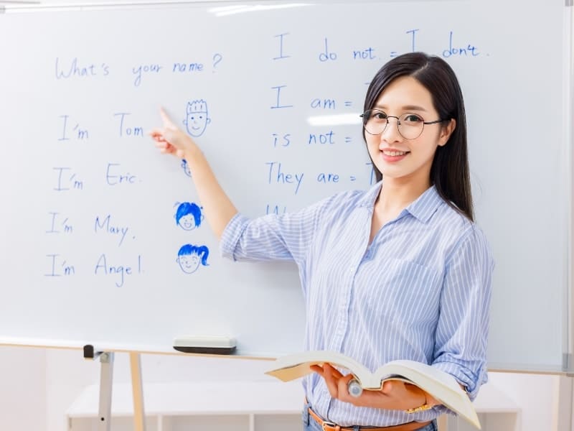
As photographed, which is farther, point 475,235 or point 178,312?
point 178,312

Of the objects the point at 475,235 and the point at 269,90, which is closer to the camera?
the point at 475,235

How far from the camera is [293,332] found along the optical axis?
133 centimetres

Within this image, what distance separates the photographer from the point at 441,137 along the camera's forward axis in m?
1.07

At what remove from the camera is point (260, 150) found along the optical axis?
133 cm

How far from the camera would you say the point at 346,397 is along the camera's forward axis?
95cm

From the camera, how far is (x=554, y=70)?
1.21 meters

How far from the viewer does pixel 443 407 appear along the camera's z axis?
40.5 inches

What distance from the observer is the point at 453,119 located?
3.48 ft

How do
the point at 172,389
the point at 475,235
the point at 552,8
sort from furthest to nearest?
the point at 172,389 > the point at 552,8 > the point at 475,235

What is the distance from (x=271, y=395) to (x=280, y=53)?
1.31m

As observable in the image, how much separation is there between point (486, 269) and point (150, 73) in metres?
0.90

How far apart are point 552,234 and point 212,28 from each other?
91 centimetres

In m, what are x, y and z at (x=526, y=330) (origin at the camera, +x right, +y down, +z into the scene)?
(0.53, 0.25, 1.24)

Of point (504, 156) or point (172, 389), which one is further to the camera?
point (172, 389)

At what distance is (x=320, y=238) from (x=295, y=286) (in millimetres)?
187

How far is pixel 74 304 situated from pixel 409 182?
87 cm

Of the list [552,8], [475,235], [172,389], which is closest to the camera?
[475,235]

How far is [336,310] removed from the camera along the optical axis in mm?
1087

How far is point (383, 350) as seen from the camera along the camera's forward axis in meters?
1.03

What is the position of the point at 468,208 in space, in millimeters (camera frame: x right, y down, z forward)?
(351, -13, 1081)

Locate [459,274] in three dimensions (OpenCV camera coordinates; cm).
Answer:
(30, 10, 99)

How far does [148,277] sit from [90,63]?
0.55m
